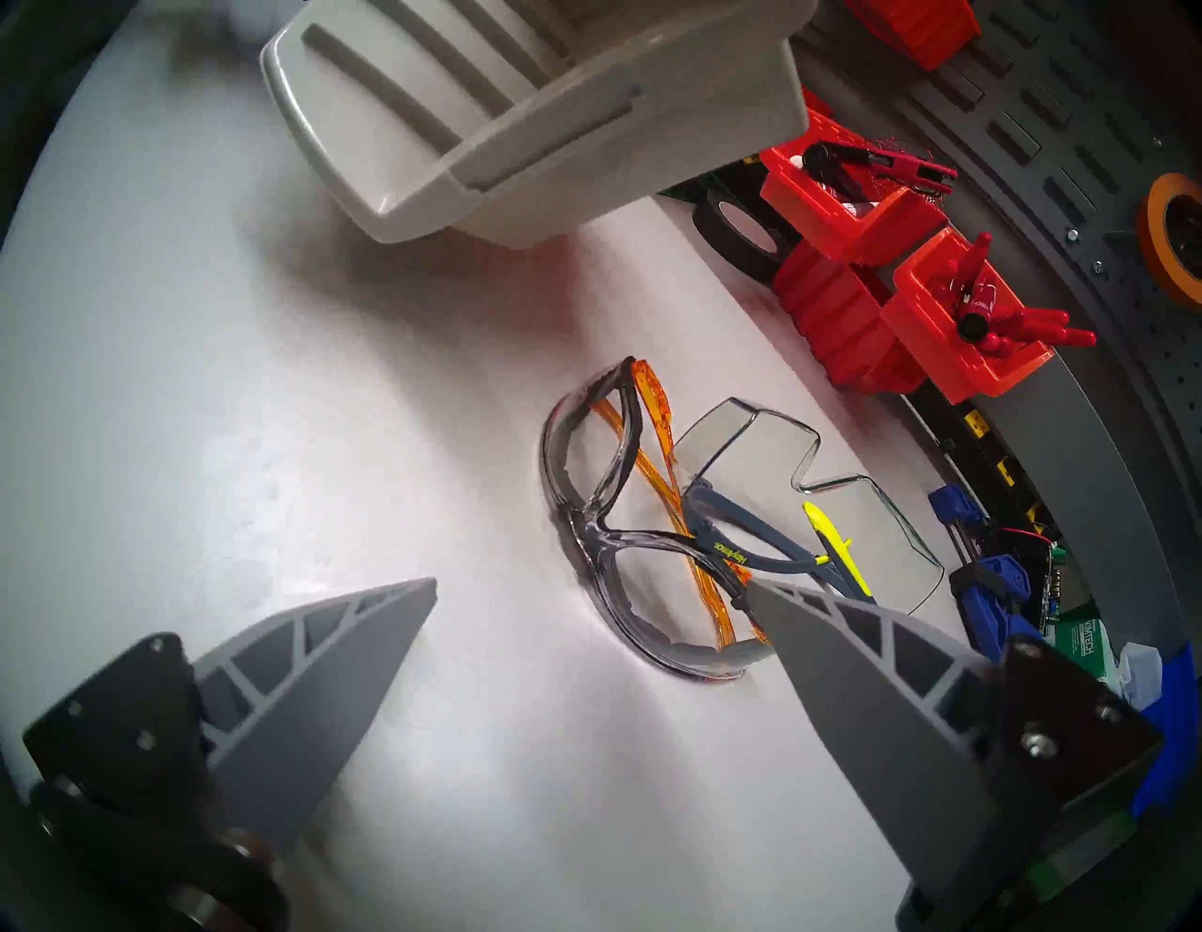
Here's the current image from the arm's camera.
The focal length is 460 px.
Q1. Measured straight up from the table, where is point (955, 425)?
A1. Measured up from the table, point (955, 425) is at 1 in.

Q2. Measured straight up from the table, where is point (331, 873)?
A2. Relative to the table, the height of point (331, 873) is 0 in.

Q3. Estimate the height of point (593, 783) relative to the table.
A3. Measured up from the table, point (593, 783) is at 0 in.

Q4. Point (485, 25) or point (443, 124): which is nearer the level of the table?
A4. Of point (485, 25) and point (443, 124), point (443, 124) is lower.

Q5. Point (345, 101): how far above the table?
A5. Point (345, 101) is 3 in above the table.

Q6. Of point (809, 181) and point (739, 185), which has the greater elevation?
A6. The one that's higher is point (809, 181).

